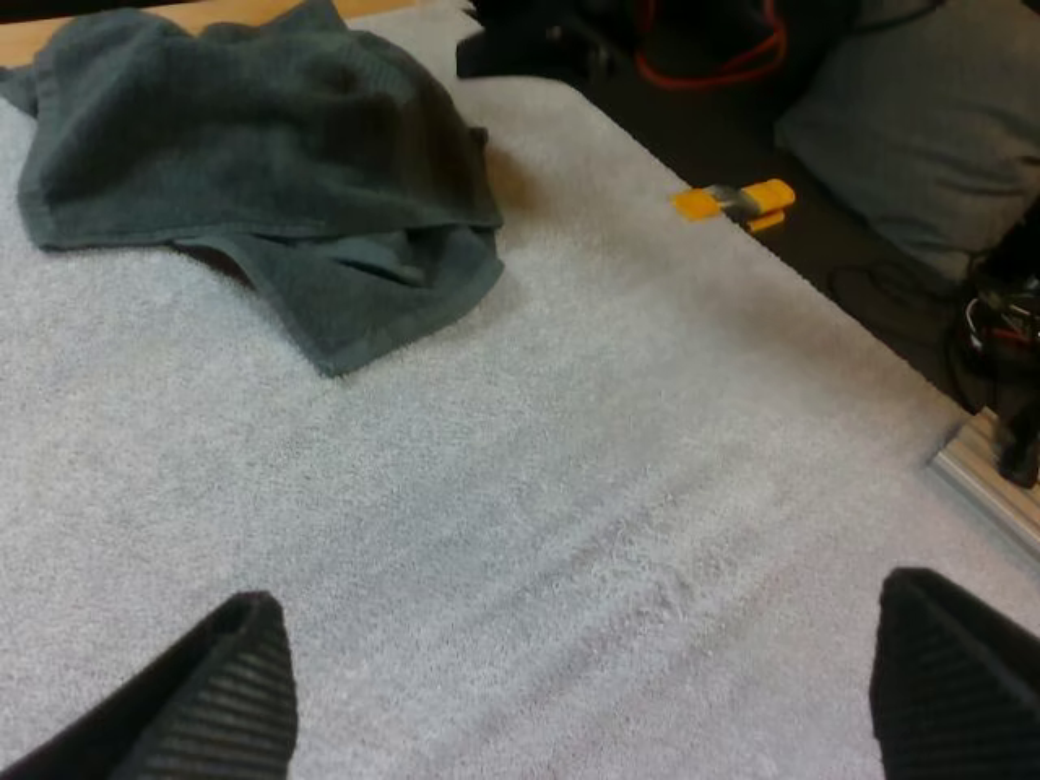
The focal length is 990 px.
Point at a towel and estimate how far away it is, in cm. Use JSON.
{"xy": [260, 164], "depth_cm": 54.3}
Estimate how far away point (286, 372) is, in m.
0.513
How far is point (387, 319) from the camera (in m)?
0.548
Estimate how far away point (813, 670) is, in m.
0.498
